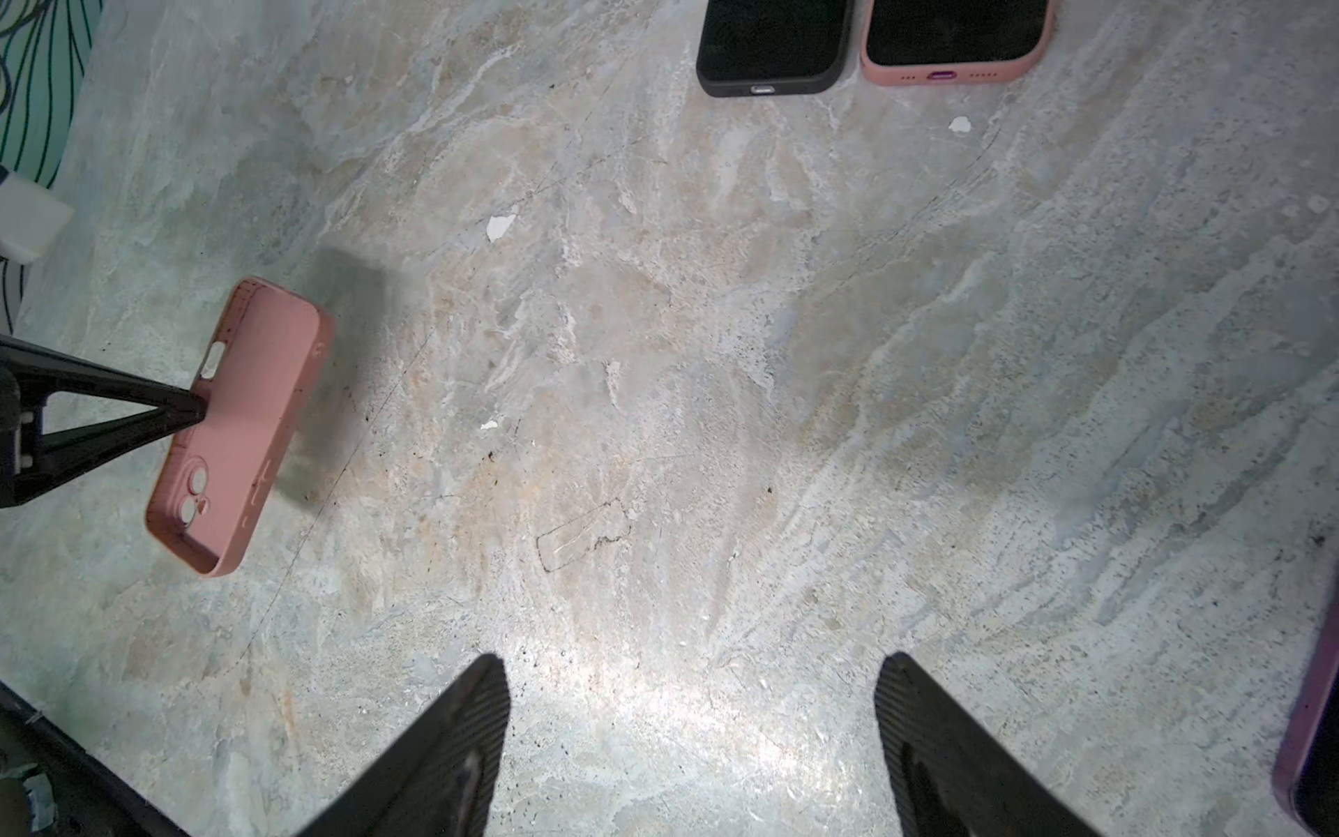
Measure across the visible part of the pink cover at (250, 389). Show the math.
Actual size ≈ 15.7 cm
Endpoints: (181, 558), (291, 292)
Size in pixels = √((291 - 181)² + (558 - 292)²) = 288 px
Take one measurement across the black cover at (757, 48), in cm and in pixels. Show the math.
Actual size ≈ 7.5 cm
Endpoints: (698, 48), (848, 48)
Size in pixels = 848 - 698 = 150 px
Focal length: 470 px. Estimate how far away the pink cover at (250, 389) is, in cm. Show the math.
Distance from the camera = focal length · actual size / size in pixels = 470 · 15.7 / 288 = 25.6 cm
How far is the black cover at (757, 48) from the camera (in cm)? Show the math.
Distance from the camera = focal length · actual size / size in pixels = 470 · 7.5 / 150 = 23.5 cm
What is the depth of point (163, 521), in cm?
28.0
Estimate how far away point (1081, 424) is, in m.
0.182
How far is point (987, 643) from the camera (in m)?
0.184
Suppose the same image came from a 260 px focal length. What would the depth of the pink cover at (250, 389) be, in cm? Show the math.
Distance from the camera = focal length · actual size / size in pixels = 260 · 15.7 / 288 = 14.2 cm
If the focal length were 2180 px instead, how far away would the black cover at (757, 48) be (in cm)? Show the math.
Distance from the camera = focal length · actual size / size in pixels = 2180 · 7.5 / 150 = 109.0 cm
